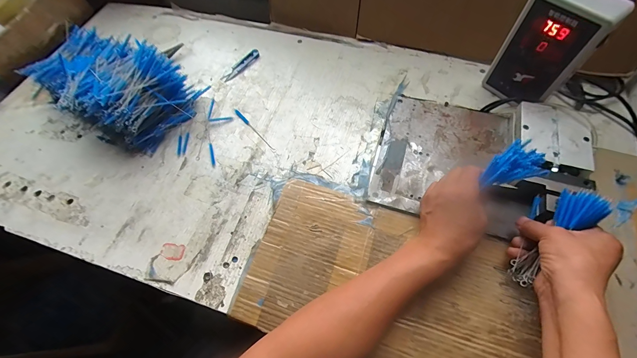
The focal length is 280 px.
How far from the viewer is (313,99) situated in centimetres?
56.4

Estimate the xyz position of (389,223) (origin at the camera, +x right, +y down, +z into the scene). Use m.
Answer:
(0.107, 0.068, 0.427)

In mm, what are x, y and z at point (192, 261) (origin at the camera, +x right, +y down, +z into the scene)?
(-189, 124, 421)

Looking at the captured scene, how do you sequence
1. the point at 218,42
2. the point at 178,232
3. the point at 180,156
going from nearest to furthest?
the point at 178,232 < the point at 180,156 < the point at 218,42

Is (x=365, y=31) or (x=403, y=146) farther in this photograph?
(x=365, y=31)

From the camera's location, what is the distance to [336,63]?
61.4cm

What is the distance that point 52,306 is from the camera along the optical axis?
3.291 ft

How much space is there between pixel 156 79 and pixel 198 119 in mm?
95

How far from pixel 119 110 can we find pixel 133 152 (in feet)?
0.294

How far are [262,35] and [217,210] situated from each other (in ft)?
1.481

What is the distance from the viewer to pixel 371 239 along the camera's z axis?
418 mm

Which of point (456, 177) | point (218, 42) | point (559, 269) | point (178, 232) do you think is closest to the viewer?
point (559, 269)

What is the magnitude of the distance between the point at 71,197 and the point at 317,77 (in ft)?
1.636

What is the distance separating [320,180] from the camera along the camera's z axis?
47.1 centimetres

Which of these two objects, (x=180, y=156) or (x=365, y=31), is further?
(x=365, y=31)

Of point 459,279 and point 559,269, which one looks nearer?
point 559,269

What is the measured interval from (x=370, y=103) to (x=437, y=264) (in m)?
0.329

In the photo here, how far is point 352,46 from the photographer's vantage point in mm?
637

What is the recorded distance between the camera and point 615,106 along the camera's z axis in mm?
507

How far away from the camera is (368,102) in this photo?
1.813 feet

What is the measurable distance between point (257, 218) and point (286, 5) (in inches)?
20.72

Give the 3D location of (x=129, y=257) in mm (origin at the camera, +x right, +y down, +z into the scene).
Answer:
(-287, 120, 428)

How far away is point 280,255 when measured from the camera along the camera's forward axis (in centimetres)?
41.8
